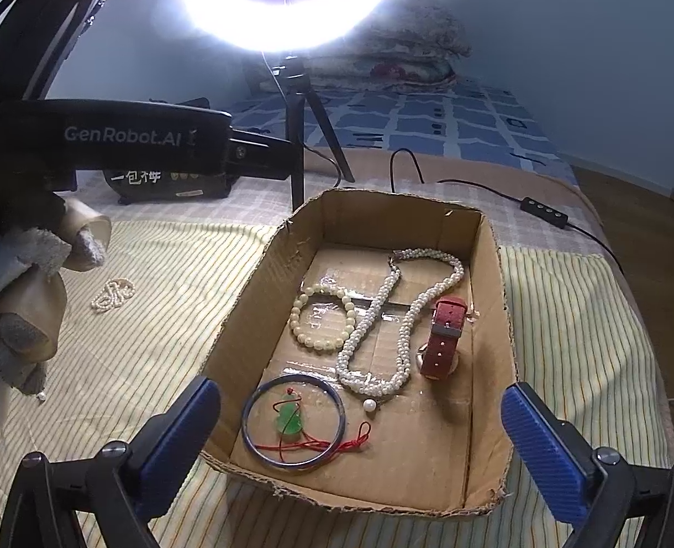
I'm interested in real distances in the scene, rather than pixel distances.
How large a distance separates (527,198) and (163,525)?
0.540m

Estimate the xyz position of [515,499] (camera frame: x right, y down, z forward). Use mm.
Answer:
(113, 147, 162)

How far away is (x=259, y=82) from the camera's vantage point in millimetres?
1104

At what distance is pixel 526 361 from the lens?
238 millimetres

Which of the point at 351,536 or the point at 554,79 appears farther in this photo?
the point at 554,79

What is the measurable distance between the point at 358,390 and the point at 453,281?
0.138 m

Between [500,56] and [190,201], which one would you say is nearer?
[190,201]

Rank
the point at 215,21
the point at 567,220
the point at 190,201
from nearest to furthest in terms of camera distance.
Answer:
the point at 215,21
the point at 567,220
the point at 190,201

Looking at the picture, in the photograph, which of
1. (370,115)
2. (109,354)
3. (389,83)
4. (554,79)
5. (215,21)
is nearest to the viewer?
(109,354)

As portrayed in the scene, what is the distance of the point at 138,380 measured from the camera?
25.0cm

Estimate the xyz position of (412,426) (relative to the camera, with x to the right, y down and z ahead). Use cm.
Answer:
(5.0, 10.3, 20.8)

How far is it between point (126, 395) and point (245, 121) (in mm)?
809

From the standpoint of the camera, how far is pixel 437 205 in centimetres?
31.0

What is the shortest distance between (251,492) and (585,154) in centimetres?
191.9

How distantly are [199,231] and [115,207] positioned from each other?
24.0cm

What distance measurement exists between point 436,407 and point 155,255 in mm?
358

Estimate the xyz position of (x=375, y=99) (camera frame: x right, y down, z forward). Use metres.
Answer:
(0.113, -0.544, 0.955)

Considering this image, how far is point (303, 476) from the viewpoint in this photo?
0.187 meters

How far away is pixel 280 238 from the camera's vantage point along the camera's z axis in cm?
28.7

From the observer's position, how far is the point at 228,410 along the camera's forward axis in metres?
0.203

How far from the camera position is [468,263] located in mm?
324

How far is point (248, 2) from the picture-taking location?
0.307 m

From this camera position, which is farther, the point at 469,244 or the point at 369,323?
the point at 469,244
